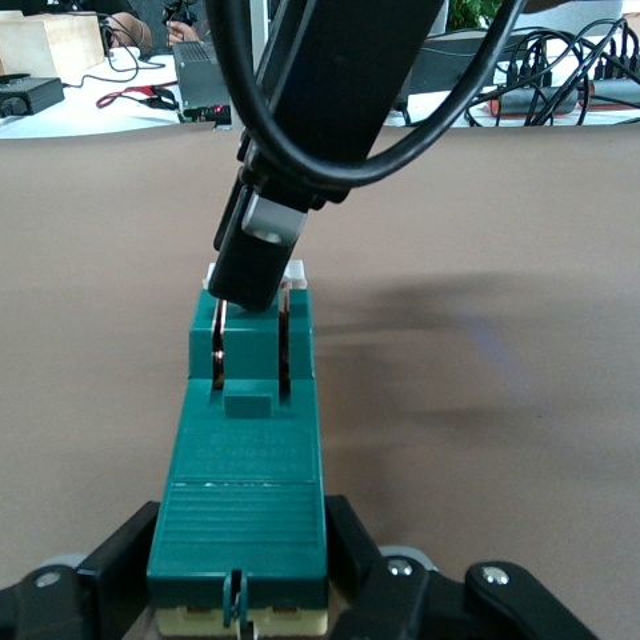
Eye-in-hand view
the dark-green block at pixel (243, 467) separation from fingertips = 3.3 centimetres.
